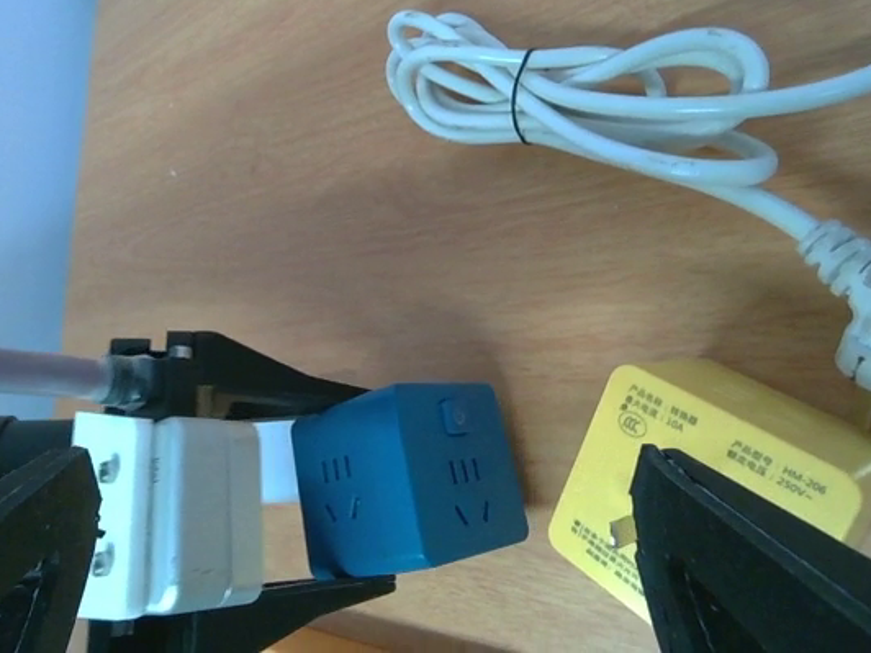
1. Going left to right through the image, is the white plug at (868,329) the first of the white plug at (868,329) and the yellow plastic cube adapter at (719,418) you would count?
no
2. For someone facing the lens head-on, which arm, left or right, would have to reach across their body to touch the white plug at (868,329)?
right
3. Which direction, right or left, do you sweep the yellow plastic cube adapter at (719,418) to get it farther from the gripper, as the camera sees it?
right
